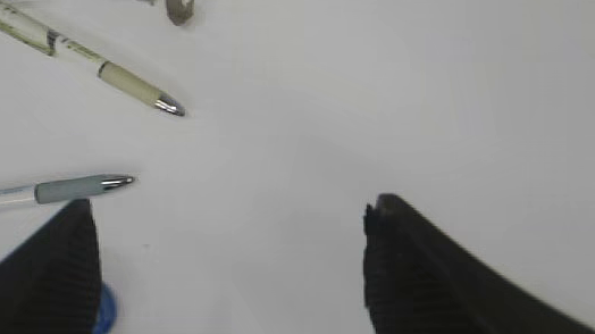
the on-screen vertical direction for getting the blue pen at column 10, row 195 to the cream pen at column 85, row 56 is up
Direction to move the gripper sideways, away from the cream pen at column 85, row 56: right.
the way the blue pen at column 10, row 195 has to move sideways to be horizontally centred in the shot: right.
